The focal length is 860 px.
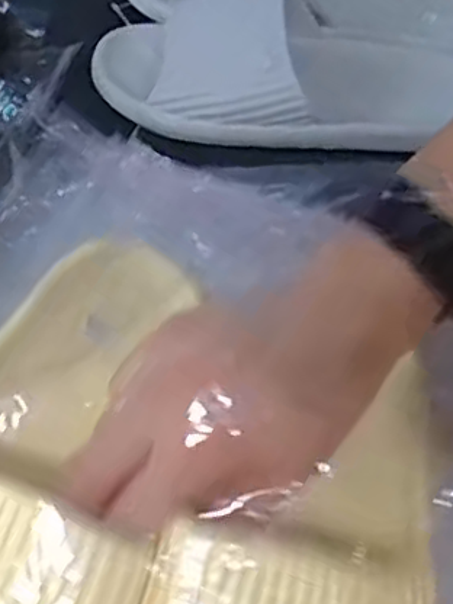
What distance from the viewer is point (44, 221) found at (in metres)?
0.414

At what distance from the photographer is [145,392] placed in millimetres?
319

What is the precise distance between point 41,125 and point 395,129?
224 mm

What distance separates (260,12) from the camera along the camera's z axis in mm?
527

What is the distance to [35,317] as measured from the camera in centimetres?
36.8

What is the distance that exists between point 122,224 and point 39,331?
2.99 inches

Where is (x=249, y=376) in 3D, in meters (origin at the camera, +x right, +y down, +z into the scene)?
(0.008, 0.026, 0.317)

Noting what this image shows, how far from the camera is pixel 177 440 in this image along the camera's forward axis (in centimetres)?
31.6

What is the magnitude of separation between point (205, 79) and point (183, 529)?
0.309 m

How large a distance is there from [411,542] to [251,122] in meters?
0.280

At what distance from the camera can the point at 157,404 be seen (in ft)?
1.044

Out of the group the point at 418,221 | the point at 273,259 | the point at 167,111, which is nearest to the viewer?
the point at 418,221

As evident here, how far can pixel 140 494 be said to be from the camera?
1.025 feet

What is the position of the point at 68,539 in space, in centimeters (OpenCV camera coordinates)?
(-4.9, 7.3, 27.8)

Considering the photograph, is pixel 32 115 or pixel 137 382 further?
pixel 32 115

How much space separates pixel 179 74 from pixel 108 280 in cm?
18.7

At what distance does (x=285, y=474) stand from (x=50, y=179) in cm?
19.6

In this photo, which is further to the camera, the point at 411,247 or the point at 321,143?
the point at 321,143

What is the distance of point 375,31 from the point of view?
597 millimetres

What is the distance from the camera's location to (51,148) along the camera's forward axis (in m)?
0.435

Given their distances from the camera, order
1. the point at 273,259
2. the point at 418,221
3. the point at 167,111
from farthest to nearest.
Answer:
the point at 167,111 > the point at 273,259 > the point at 418,221

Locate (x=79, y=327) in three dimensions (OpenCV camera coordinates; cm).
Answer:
(-6.4, 1.0, 37.4)
